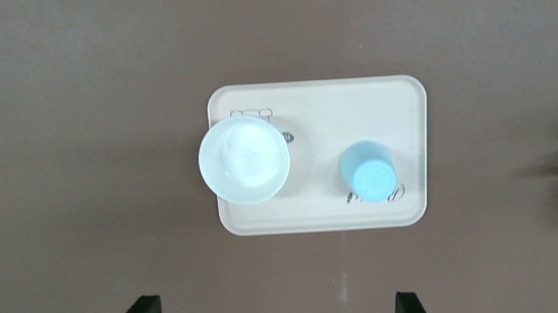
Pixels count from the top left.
distance between the white bowl at pixel (x=244, y=162) and the light blue cup at pixel (x=367, y=167) = 6.9 inches
the white bowl at pixel (x=244, y=162) grasp width = 4.7 inches
depth to the light blue cup at pixel (x=367, y=167) = 19.1 inches
